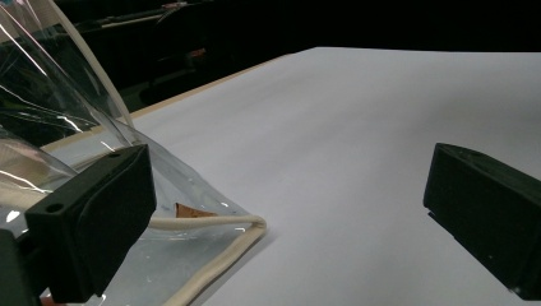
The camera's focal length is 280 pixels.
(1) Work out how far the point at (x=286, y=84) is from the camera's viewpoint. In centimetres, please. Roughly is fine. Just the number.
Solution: 48
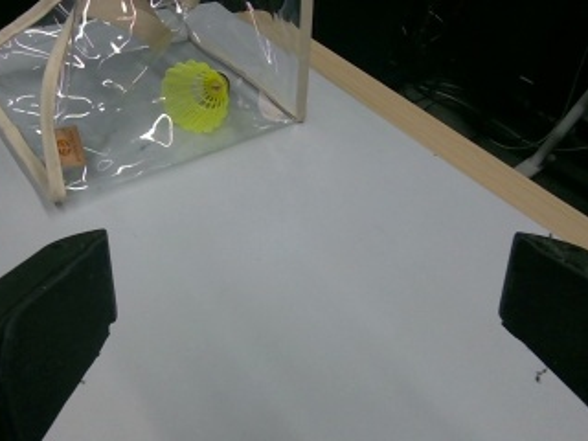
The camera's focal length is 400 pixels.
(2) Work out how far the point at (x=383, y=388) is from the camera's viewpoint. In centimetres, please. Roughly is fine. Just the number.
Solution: 25
